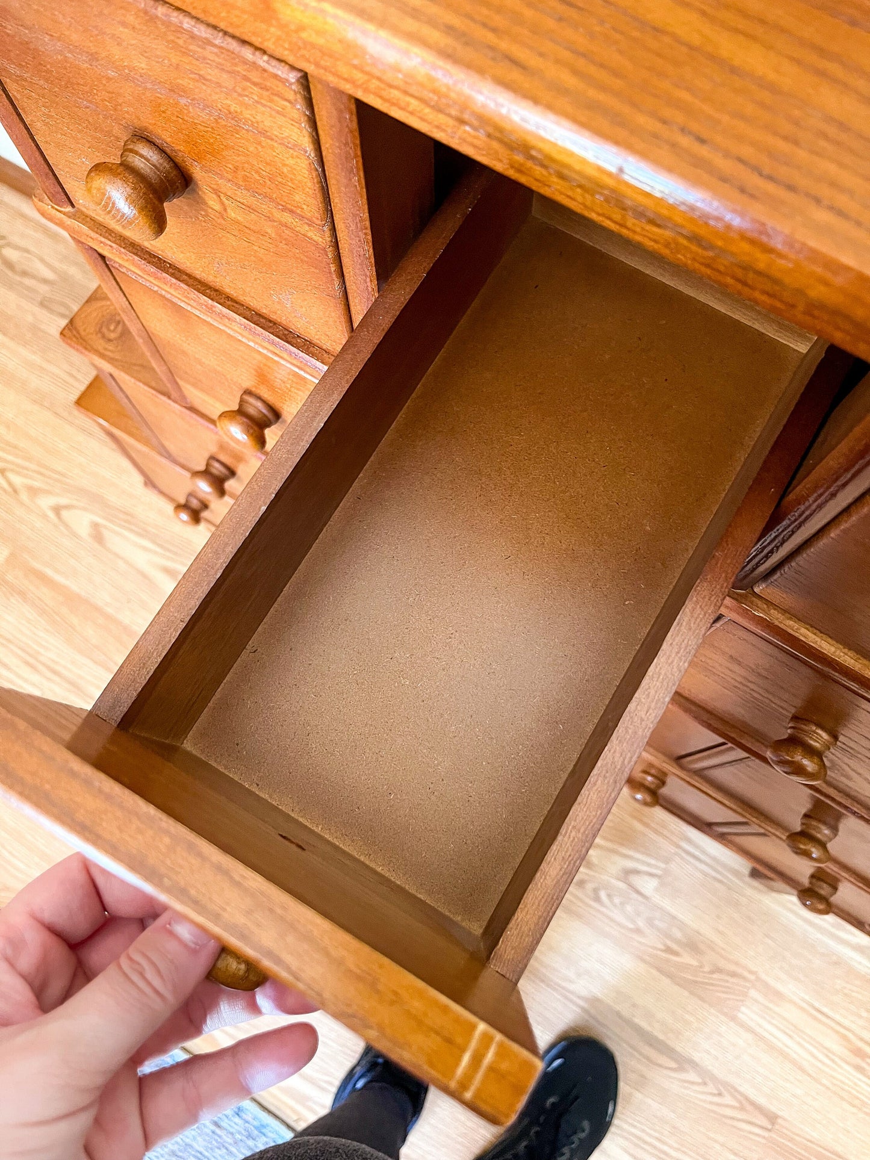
<question>So how far away from us is the surface at (696, 159) in this picture?
A) 6 inches B) 53 inches C) 12 inches D) 26 inches</question>
<answer>C)</answer>
<question>Distance from the drawer pull at (136, 188) to the surface at (696, 159)?
A) 6 inches B) 3 inches C) 9 inches</question>
<answer>C)</answer>
<question>If I'm looking through this camera, how far away is the drawer pull at (136, 188)?
A) 18 inches B) 6 inches C) 11 inches</question>
<answer>A)</answer>
<question>How far are the surface at (326, 733) and the surface at (821, 111) from each other?
A) 25 inches B) 12 inches</question>
<answer>B)</answer>
